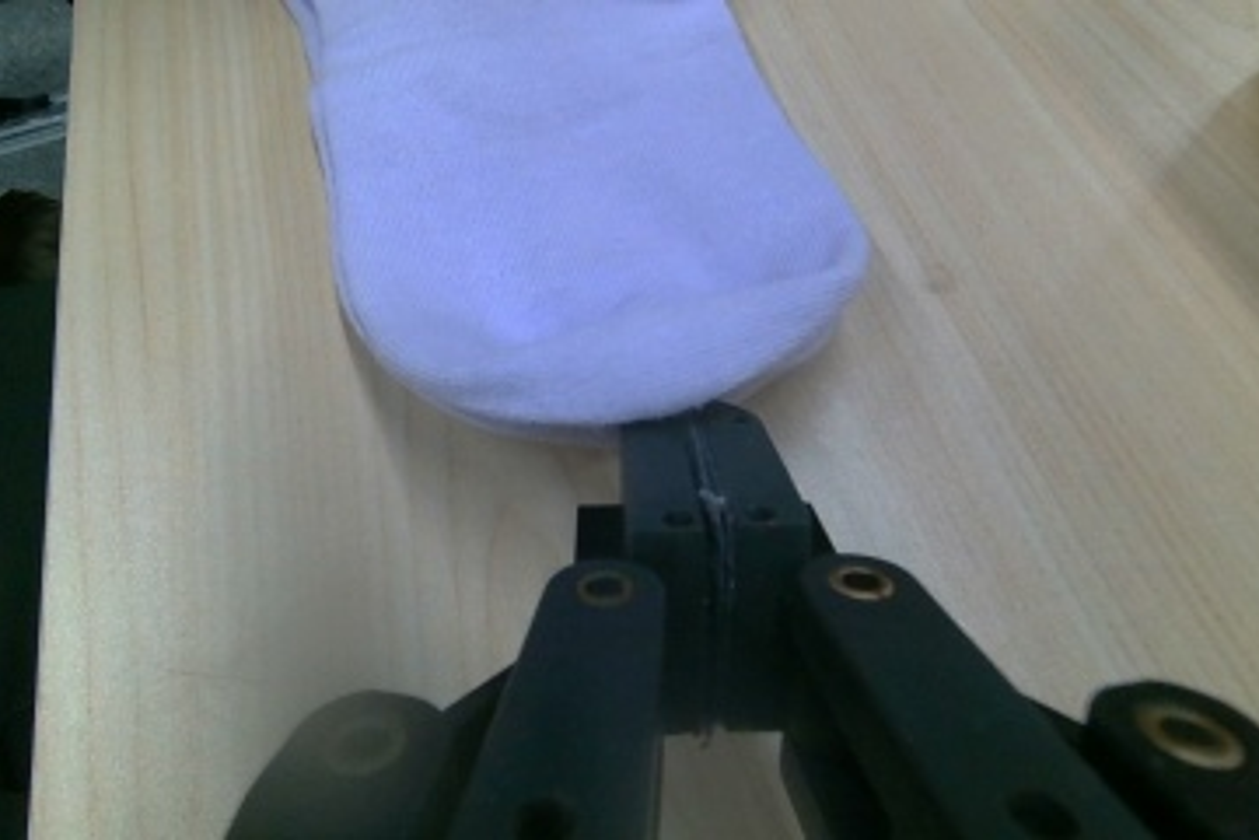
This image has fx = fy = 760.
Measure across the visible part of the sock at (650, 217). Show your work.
Physical size: about 9.0 cm
Edges: (333, 217), (851, 217)
Size in the image = 851 - 333 = 518 px
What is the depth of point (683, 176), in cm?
12.4
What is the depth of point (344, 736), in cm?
5.5
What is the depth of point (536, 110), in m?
0.14
